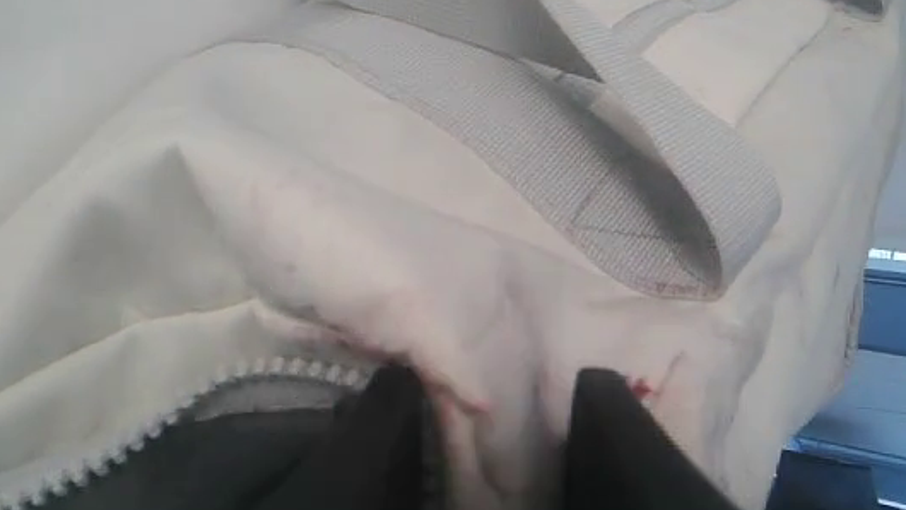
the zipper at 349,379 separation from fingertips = 22 millimetres
